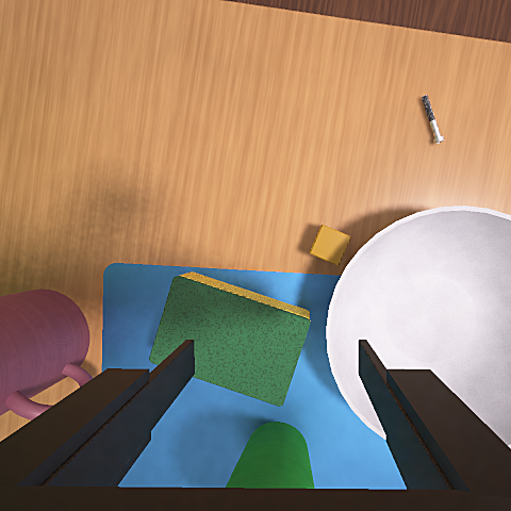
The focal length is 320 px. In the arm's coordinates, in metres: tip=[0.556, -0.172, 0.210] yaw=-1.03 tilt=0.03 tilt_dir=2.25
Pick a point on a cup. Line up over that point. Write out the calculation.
Cup: pixel (274, 460)
Spot straight below the gripper: (290, 302)
Error right in the picture: about -0.009 m
Error up in the picture: about -0.096 m
Picture right, in the arm's axes = (cos(yaw), sin(yaw)) = (cos(-1.03), sin(-1.03)) = (0.515, -0.857)
Picture up, in the arm's axes = (-sin(yaw), cos(yaw)) = (0.857, 0.515)
Move = error right * picture right + error up * picture up = -0.009 * (0.515, -0.857) + (-0.096) * (0.857, 0.515) = (-0.087, -0.042) m
Target = tip + move = (0.556, -0.172) + (-0.087, -0.042) = (0.469, -0.214) m
Length of the move = sqrt((-0.087)^2 + (-0.042)^2) = 0.097 m
Lined up already (within 0.02 m)? 0.097 >= 0.02, so no
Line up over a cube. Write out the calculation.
Cube: pixel (330, 245)
Spot straight below the gripper: (290, 302)
Error right in the picture: about 0.032 m
Error up in the picture: about 0.050 m
Picture right, in the arm's axes = (cos(yaw), sin(yaw)) = (cos(-1.03), sin(-1.03)) = (0.515, -0.857)
Picture up, in the arm's axes = (-sin(yaw), cos(yaw)) = (0.857, 0.515)
Move = error right * picture right + error up * picture up = 0.032 * (0.515, -0.857) + 0.050 * (0.857, 0.515) = (0.059, -0.002) m
Target = tip + move = (0.556, -0.172) + (0.059, -0.002) = (0.615, -0.174) m
Length of the move = sqrt(0.059^2 + (-0.002)^2) = 0.059 m
Lined up already (within 0.02 m)? 0.059 >= 0.02, so no
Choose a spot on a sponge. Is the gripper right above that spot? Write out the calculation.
Sponge: pixel (233, 335)
Spot straight below the gripper: (290, 302)
Error right in the picture: about -0.041 m
Error up in the picture: about -0.017 m
Picture right, in the arm's axes = (cos(yaw), sin(yaw)) = (cos(-1.03), sin(-1.03)) = (0.515, -0.857)
Picture up, in the arm's axes = (-sin(yaw), cos(yaw)) = (0.857, 0.515)
Move = error right * picture right + error up * picture up = -0.041 * (0.515, -0.857) + (-0.017) * (0.857, 0.515) = (-0.036, 0.026) m
Target = tip + move = (0.556, -0.172) + (-0.036, 0.026) = (0.520, -0.146) m
Length of the move = sqrt((-0.036)^2 + 0.026^2) = 0.044 m
Lined up (within 0.02 m)? 0.044 >= 0.02, so no
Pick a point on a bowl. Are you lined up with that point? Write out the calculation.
Bowl: pixel (465, 316)
Spot straight below the gripper: (290, 302)
Error right in the picture: about 0.141 m
Error up in the picture: about -0.010 m
Picture right, in the arm's axes = (cos(yaw), sin(yaw)) = (cos(-1.03), sin(-1.03)) = (0.515, -0.857)
Picture up, in the arm's axes = (-sin(yaw), cos(yaw)) = (0.857, 0.515)
Move = error right * picture right + error up * picture up = 0.141 * (0.515, -0.857) + (-0.010) * (0.857, 0.515) = (0.064, -0.126) m
Target = tip + move = (0.556, -0.172) + (0.064, -0.126) = (0.620, -0.298) m
Length of the move = sqrt(0.064^2 + (-0.126)^2) = 0.141 m
Lined up (within 0.02 m)? 0.141 >= 0.02, so no
